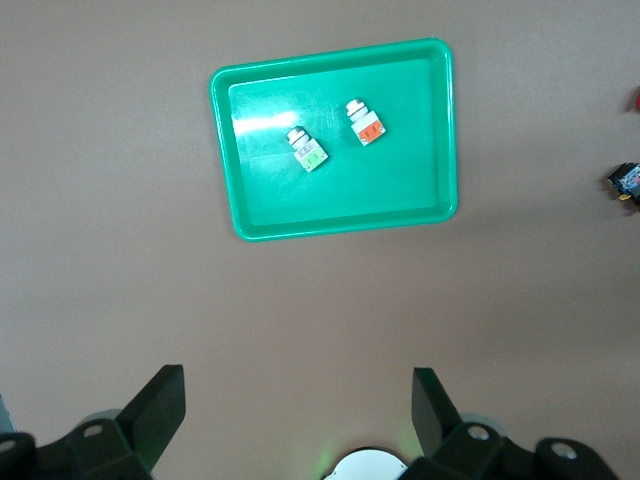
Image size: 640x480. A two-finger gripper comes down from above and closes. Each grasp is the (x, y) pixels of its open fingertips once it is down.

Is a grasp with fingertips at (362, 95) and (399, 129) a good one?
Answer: No

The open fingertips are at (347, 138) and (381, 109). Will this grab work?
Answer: Yes

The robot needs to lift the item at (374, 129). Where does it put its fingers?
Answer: [[346, 133], [378, 109]]

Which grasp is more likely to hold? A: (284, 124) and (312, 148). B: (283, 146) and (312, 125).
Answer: B

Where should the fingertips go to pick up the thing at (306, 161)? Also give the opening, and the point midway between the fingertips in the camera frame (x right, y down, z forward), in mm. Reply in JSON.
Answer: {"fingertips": [[290, 159], [321, 135]], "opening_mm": 58, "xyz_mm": [-25, -143, 573]}

